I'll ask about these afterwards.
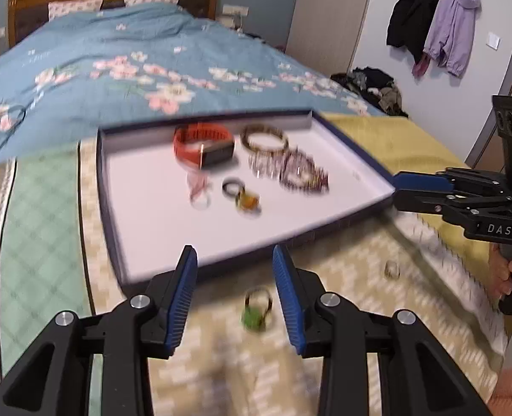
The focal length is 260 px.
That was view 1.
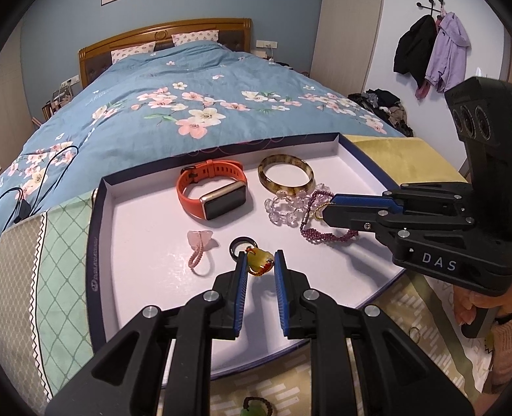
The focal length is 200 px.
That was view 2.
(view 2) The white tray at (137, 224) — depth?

6.4 inches

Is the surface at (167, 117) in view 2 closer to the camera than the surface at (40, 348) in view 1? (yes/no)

No

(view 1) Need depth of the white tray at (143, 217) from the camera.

8.0 inches

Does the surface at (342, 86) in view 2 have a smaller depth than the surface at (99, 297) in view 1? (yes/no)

No

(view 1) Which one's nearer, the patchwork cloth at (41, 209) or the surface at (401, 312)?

The surface at (401, 312)

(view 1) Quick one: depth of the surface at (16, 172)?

7.5 inches

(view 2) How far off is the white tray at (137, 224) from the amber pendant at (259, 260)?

4.7 inches

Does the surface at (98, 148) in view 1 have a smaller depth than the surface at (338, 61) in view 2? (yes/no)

Yes

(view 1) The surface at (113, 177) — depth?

8.8 inches

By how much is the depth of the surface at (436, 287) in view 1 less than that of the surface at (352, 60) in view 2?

48.5 inches

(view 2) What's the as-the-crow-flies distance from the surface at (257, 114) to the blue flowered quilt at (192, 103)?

7.5 inches

